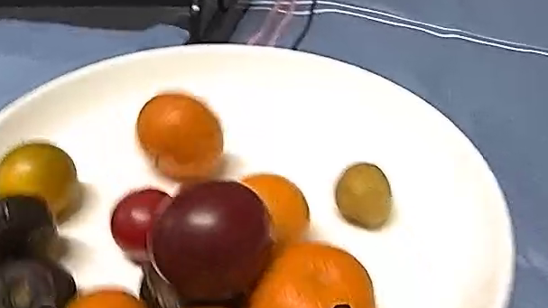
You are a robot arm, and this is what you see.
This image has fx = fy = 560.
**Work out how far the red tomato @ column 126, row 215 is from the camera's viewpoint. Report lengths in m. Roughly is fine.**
That's 0.23 m.

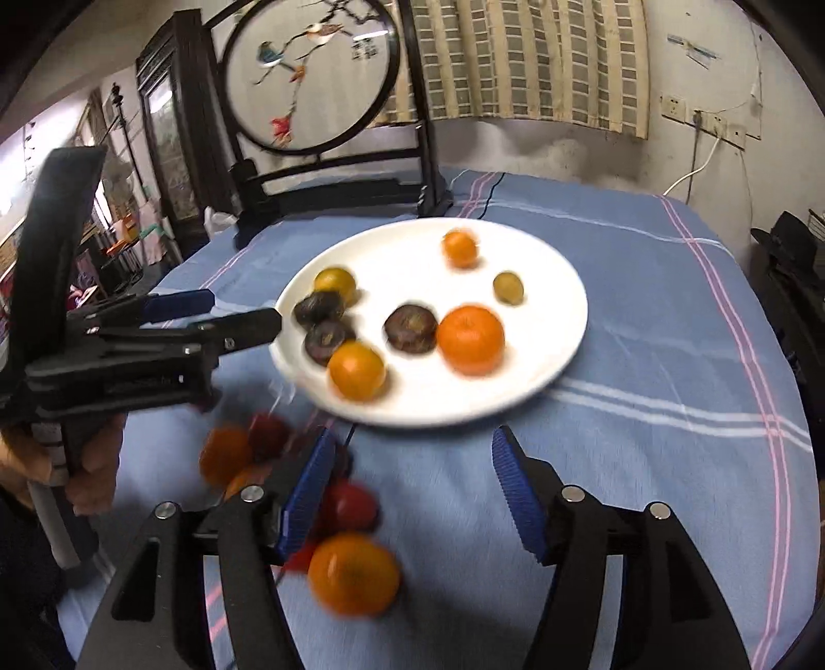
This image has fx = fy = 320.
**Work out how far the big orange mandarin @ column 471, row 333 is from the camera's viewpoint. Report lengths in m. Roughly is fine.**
That's 0.19 m.

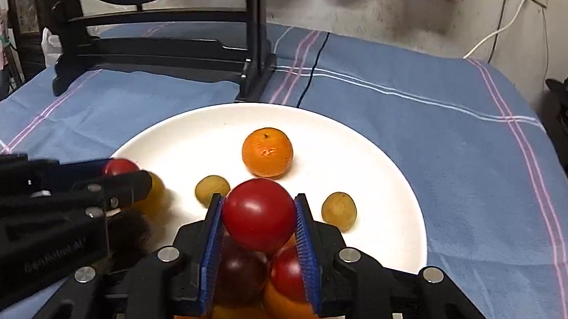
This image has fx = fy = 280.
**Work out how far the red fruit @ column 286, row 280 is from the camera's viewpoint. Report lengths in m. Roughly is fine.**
That's 0.12 m.

